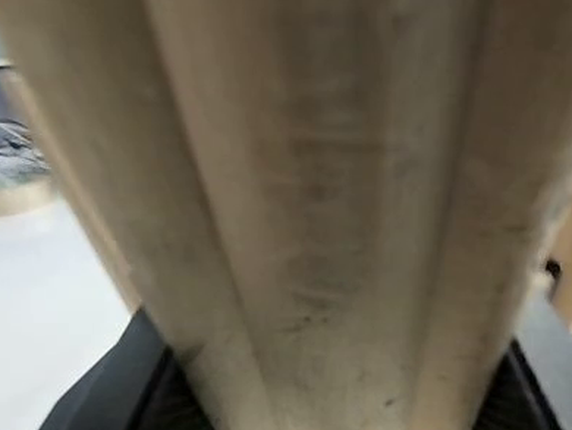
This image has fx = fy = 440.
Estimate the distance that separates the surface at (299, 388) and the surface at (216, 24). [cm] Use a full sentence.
Between the surface at (299, 388) and the surface at (216, 24), the distance is 4.8 cm.
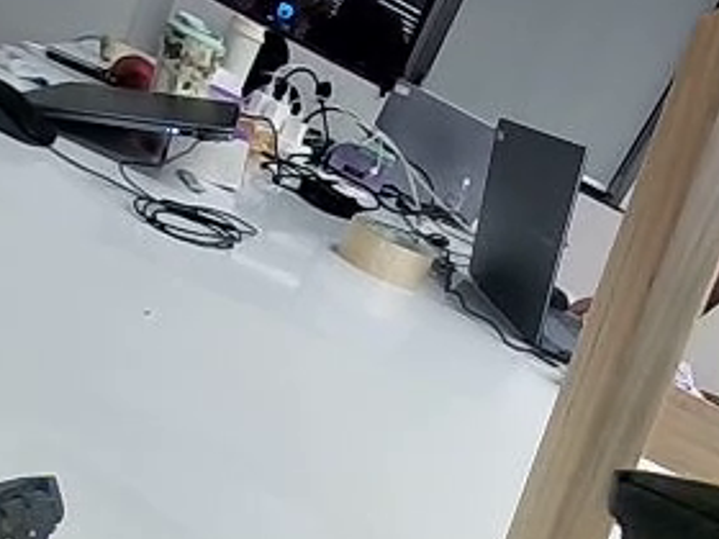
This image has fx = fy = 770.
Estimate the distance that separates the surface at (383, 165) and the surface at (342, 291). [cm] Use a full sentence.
Between the surface at (383, 165) and the surface at (342, 291), the distance is 84.6 cm.
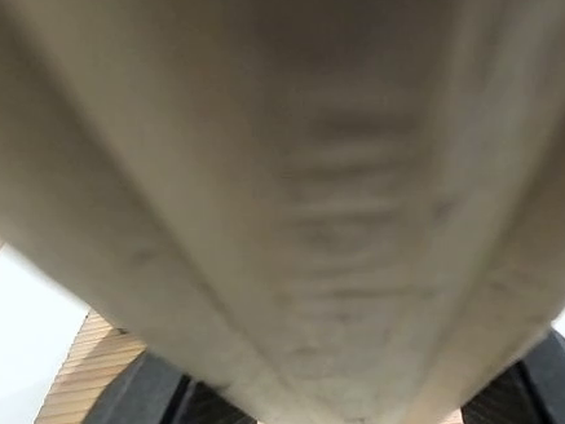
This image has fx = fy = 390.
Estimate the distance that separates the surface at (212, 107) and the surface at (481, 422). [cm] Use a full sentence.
Between the surface at (212, 107) and the surface at (481, 422), the distance is 6.7 cm.
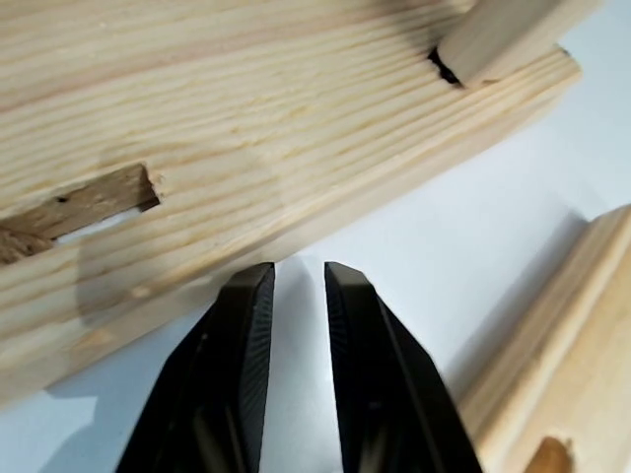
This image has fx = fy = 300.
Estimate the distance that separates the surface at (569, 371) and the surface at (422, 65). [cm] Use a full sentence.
Between the surface at (569, 371) and the surface at (422, 65), the distance is 13.3 cm.
